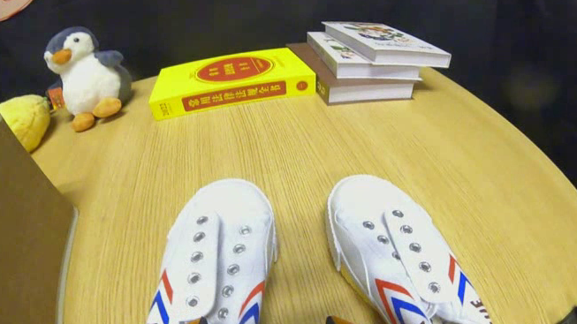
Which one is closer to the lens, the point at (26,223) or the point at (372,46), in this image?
the point at (26,223)
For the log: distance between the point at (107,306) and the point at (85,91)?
16 inches
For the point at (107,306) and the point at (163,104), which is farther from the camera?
the point at (163,104)
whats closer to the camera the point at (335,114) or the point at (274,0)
the point at (335,114)
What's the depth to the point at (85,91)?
16 inches
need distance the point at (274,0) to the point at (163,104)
17 inches
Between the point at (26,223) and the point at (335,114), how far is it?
16 inches
